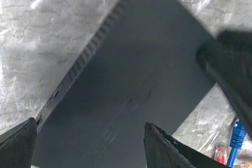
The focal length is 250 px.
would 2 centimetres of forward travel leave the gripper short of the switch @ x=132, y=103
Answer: yes
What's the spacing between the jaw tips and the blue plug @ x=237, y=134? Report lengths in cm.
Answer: 17.7 centimetres
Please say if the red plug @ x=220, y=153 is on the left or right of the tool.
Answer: right
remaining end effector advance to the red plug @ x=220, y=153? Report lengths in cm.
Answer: 4.3 centimetres
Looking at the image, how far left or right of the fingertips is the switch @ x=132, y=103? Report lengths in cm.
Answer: right by 3.0 centimetres
